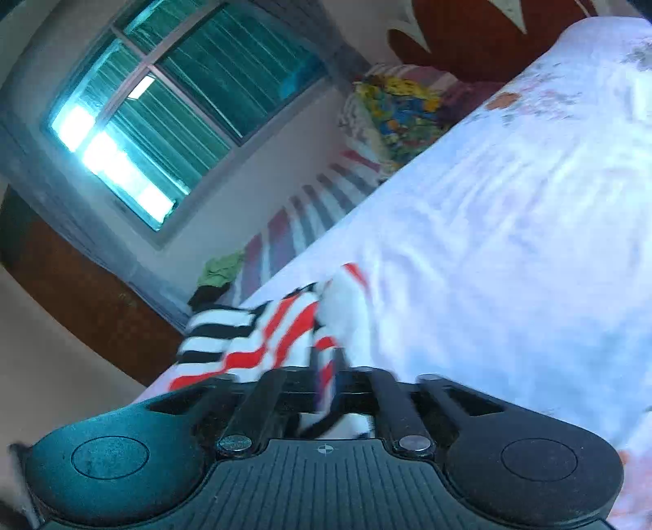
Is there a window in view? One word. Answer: Yes
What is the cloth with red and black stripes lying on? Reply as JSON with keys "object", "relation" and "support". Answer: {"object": "red, black and white striped cloth", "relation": "on", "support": "bed"}
In three-dimensional space, how far apart are the striped blanket seen at (294, 228) and the point at (525, 85), in meters? Answer: 1.153 m
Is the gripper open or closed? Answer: It looks nearly closed
